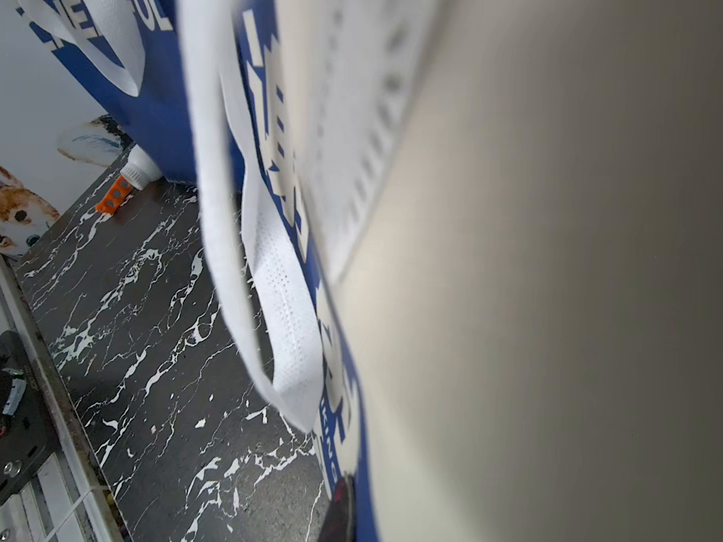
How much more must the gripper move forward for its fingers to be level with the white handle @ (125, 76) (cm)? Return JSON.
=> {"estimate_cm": 25.9}
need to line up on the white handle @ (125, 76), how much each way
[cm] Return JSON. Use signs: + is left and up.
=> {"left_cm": 19.5, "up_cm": 12.1}
